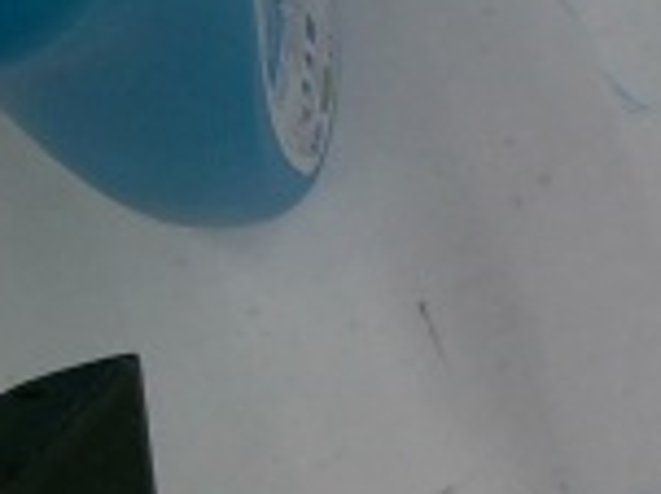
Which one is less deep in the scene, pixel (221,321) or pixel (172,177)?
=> pixel (172,177)
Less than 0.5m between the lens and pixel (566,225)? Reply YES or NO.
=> YES.
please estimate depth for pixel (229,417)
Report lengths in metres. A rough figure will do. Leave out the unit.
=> 0.23
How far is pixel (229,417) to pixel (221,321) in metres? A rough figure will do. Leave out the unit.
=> 0.02
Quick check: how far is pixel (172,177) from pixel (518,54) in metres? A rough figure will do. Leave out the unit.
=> 0.10
